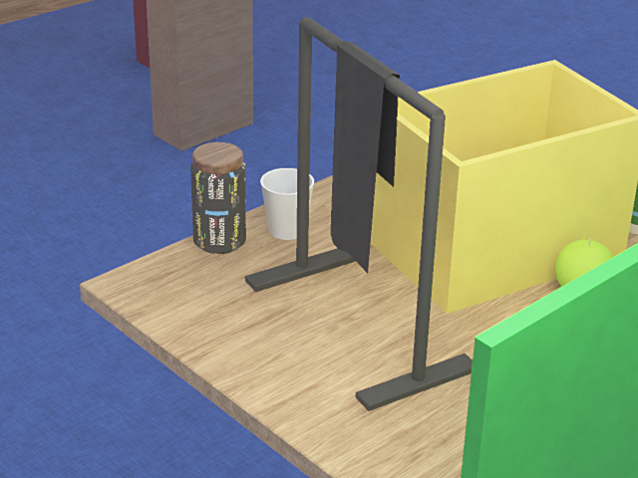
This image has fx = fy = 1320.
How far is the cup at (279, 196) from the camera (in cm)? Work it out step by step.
Physical size ≈ 10.0 cm
Edge pixels: (279, 168), (279, 238)
Size in the image = 238 - 168 = 70 px
Distance = focal length × physical size / size in the image = 1320 × 10.0 / 70 = 188.6 cm
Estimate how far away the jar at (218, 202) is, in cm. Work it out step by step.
Physical size ≈ 15.3 cm
Edge pixels: (217, 142), (219, 253)
Size in the image = √((219 - 217)² + (253 - 142)²) = 111 px
Distance = focal length × physical size / size in the image = 1320 × 15.3 / 111 = 181.9 cm
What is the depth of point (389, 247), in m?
1.830
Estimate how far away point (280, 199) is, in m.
1.835
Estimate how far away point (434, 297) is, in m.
1.753
